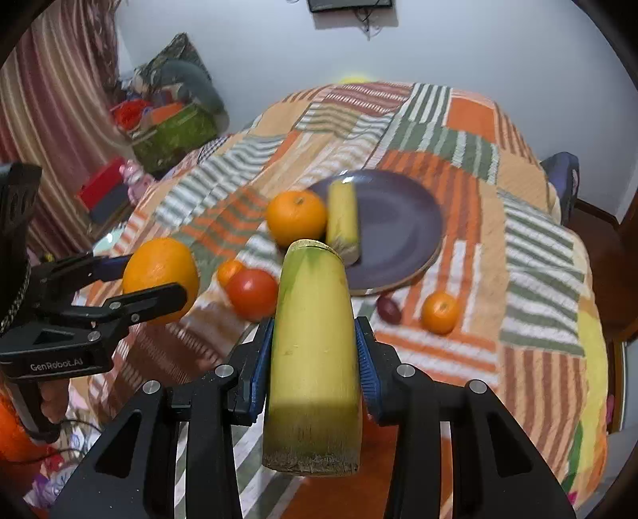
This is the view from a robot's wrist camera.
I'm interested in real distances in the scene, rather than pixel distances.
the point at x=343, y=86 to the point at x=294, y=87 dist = 87 centimetres
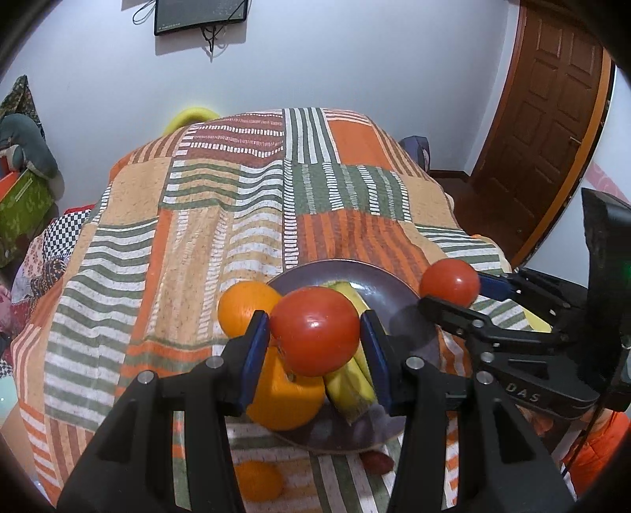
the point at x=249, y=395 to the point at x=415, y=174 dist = 50 centimetres
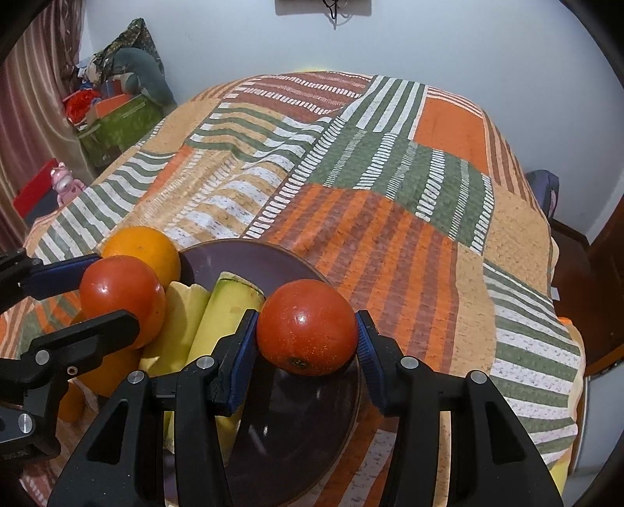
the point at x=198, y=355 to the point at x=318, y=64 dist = 118 centimetres
